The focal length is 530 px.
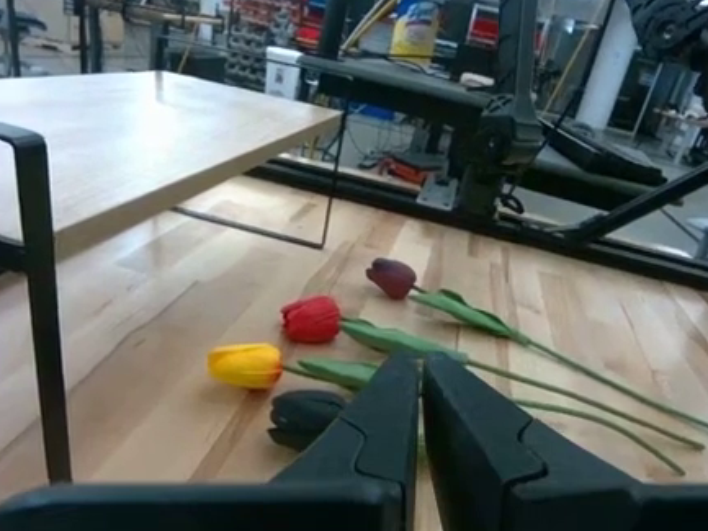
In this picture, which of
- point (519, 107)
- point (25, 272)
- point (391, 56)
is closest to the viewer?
point (25, 272)

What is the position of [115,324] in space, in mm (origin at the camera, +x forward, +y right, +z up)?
(395, -176, -44)

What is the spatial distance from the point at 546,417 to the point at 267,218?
1.266 ft

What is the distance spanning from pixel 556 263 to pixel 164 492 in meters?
0.707

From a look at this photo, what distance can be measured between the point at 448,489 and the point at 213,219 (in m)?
0.550

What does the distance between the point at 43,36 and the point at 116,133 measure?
392.7 cm

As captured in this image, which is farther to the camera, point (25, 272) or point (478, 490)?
point (25, 272)

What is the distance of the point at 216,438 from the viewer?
0.312m

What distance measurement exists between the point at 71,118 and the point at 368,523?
350mm

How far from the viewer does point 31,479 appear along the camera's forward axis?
10.23 inches

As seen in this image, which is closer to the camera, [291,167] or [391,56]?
[291,167]

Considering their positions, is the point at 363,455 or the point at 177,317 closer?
the point at 363,455

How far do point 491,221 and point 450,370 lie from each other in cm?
68.2

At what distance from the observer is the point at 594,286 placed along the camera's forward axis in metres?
0.640

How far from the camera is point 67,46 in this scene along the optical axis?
11.465 ft

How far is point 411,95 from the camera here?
1031mm

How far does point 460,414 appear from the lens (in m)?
0.075

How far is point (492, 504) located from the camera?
61 mm

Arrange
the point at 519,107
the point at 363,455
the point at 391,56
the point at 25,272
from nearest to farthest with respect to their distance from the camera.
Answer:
the point at 363,455
the point at 25,272
the point at 519,107
the point at 391,56

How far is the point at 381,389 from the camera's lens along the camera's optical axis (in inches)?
3.31

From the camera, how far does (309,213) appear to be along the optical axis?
0.677 metres

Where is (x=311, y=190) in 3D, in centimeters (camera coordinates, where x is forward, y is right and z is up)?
(76.0, -6.0, 10.6)

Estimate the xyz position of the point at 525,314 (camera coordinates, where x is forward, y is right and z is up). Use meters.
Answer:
(0.544, 0.179, -0.051)
